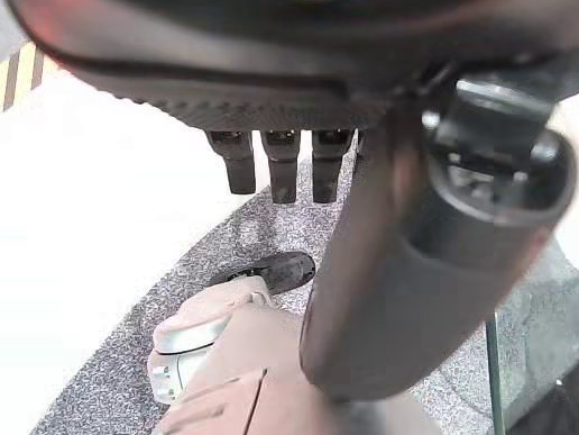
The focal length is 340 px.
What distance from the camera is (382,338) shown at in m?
0.07

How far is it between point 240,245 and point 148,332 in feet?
0.67

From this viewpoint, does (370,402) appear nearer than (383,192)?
No

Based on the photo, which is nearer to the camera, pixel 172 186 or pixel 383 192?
pixel 383 192

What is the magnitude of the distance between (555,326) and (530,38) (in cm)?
79.8

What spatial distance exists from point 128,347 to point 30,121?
0.42 meters

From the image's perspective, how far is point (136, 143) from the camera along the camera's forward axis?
0.60 m

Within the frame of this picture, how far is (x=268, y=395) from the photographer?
111mm

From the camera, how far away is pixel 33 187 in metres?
0.58

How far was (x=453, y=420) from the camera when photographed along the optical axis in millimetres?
609

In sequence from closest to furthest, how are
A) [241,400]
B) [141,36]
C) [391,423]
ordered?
[141,36], [391,423], [241,400]

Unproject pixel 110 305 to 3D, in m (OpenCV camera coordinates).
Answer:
(-0.294, 0.144, 0.564)

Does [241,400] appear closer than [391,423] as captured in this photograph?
No

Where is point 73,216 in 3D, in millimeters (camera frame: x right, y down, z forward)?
(-362, -2, 576)

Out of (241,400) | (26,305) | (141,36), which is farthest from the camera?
(26,305)

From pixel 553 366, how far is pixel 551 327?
0.07 meters

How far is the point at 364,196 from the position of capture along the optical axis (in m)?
0.06

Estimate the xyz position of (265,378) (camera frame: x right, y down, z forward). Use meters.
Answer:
(-0.009, 0.058, 0.123)

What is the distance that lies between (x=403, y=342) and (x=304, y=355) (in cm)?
3.9

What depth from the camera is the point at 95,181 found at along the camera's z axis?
1.927ft

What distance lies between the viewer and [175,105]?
68 millimetres

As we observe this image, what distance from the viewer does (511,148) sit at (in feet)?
0.16

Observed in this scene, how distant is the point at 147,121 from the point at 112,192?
0.455 ft
